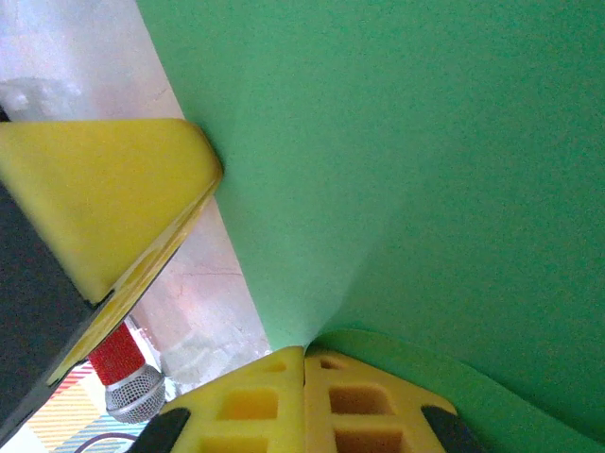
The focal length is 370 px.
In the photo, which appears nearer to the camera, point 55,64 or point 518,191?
point 518,191

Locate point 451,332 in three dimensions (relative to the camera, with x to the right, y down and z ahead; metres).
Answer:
(0.025, 0.017, 0.059)

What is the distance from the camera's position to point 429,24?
0.041 meters

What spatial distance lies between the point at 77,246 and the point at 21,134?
0.067ft

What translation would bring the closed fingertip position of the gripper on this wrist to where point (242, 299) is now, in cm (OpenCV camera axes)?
(-1.9, -1.2, 2.5)

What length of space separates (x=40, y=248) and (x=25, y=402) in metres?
0.030

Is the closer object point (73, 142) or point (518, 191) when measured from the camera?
point (518, 191)

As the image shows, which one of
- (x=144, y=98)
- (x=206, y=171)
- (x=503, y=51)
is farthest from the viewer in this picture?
(x=144, y=98)

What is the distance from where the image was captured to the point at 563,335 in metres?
0.046

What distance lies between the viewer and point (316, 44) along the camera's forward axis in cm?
5.3

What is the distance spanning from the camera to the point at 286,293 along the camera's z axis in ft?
0.307

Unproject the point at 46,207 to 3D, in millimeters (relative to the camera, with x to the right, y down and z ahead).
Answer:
(-42, -3, 61)

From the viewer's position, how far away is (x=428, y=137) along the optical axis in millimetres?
47

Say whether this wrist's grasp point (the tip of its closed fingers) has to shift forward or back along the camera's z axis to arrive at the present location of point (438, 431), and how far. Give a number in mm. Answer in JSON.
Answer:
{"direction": "back", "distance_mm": 37}

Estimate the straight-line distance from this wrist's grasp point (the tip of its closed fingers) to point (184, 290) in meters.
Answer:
0.085

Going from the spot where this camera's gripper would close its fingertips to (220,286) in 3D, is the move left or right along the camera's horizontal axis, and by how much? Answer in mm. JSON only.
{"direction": "left", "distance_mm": 28}

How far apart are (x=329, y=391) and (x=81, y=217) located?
2.14 inches

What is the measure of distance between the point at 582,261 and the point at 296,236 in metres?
0.050

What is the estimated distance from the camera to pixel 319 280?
0.080 metres

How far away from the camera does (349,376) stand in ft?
0.243

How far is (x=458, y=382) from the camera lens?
62mm

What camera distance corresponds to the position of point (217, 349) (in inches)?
6.51

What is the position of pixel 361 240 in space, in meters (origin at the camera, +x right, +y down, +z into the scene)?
(0.011, 0.002, 0.065)

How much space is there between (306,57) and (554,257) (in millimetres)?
43

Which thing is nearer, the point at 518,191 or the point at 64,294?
the point at 518,191

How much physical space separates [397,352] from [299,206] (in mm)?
34

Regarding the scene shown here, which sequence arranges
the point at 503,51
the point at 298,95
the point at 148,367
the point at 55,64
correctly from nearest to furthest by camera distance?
the point at 503,51 < the point at 298,95 < the point at 55,64 < the point at 148,367
